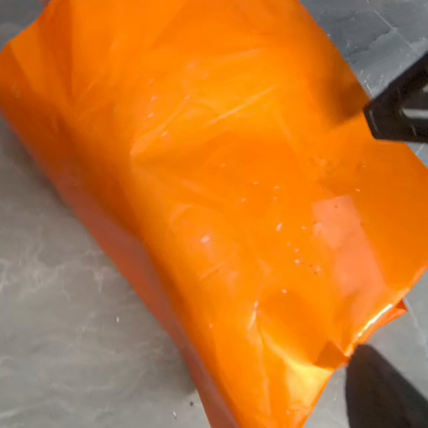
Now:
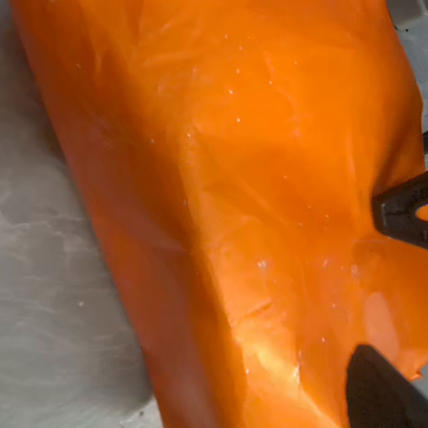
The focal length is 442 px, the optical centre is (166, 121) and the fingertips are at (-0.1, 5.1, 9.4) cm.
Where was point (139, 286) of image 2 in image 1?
[148, 291]
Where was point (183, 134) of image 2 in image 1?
[118, 158]
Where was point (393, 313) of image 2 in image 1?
[371, 254]
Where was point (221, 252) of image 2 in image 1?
[165, 238]
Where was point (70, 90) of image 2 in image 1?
[49, 154]
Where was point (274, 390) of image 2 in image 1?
[238, 338]
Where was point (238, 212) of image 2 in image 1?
[177, 204]
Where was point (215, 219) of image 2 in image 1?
[155, 214]
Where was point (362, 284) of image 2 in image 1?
[329, 238]
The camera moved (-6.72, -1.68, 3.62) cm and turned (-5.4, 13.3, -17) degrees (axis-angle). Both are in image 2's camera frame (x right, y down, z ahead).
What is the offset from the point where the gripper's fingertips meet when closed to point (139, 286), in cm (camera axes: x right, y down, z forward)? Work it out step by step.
In image 1: (148, 291)
Lens distortion: small
Without the rotation = (148, 291) rotated by (5.4, -13.3, 17) degrees = (1, 224)
Parallax in x = 1 − 139 = -138 px
Pixels from centre = 1 − 166 = -165 px
Depth = (focal length × move right − pixels from centre × move ahead) / parallax = (442 × (-6.72) − (-165) × 3.62) / (-138) = (-2970.24 − (-597.3)) / (-138) = -2372.94 / (-138) = 17.2 cm
Right of the camera ≈ -1.0 cm
Down from the camera ≈ 6.0 cm
Offset = (right, down, depth) − fingertips = (-1.0, 6.0, 17.2) − (-0.1, 5.1, 9.4) = (-0.9, 0.9, 7.8) cm
Would closing now pinch that exact spot? no
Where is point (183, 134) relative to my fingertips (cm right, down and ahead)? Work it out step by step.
In image 1: (118, 158)
Lens distortion: small
Without the rotation = (118, 158) rotated by (5.4, -13.3, 17) degrees = (8, 85)
Parallax in x = 8 − 183 = -175 px
Pixels from centre = 8 − 166 = -158 px
Depth = (focal length × move right − pixels from centre × move ahead) / parallax = (442 × (-6.72) − (-158) × 3.62) / (-175) = (-2970.24 − (-571.96)) / (-175) = -2398.28 / (-175) = 13.7 cm
Right of the camera = (x − centre x) × depth / focal length = (183 − 166) × 13.7 / 442 = 0.5 cm
Down from the camera = (y − centre y) × depth / focal length = (134 − 121) × 13.7 / 442 = 0.4 cm
Offset = (right, down, depth) − fingertips = (0.5, 0.4, 13.7) − (-0.1, 5.1, 9.4) = (0.6, -4.7, 4.3) cm
Would closing now pinch that exact spot? no
